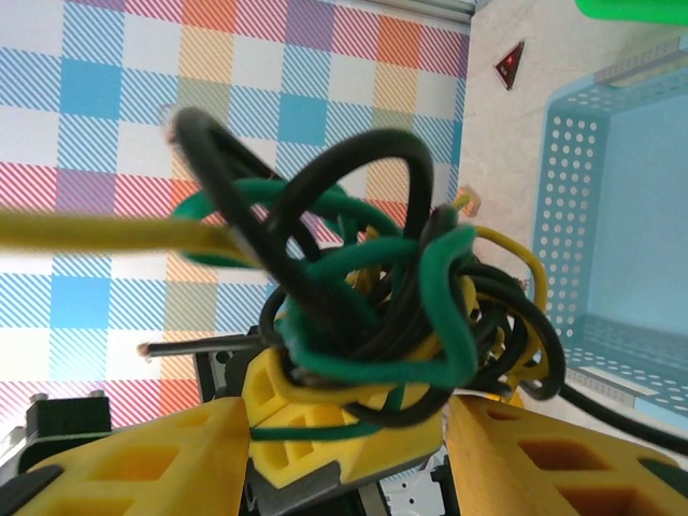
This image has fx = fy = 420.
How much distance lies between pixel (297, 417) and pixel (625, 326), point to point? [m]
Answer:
0.450
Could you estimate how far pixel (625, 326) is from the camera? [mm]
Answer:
443
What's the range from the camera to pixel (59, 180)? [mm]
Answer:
674
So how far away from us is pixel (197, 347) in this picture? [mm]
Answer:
170
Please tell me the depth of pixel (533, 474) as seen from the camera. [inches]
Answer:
2.3
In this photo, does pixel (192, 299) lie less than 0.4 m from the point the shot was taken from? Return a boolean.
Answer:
false
